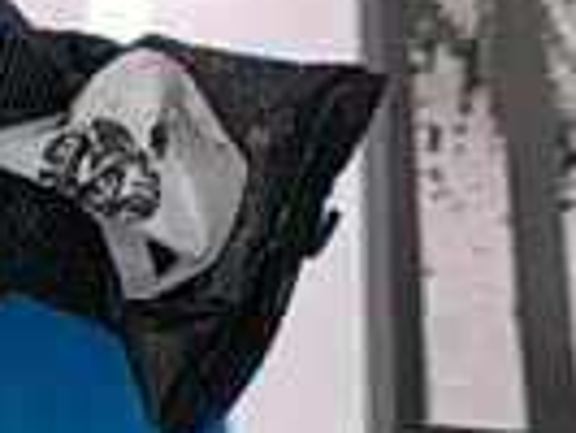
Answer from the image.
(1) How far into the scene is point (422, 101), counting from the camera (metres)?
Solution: That's 2.090 m.
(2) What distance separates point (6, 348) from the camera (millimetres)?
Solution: 331 mm, roughly.
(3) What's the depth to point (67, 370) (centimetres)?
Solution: The depth is 32.7 cm.
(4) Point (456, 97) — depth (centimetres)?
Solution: Approximately 221.2 cm.
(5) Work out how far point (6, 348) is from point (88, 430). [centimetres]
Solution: That's roughly 4.2 cm.
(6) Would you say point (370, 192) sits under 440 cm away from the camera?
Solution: yes
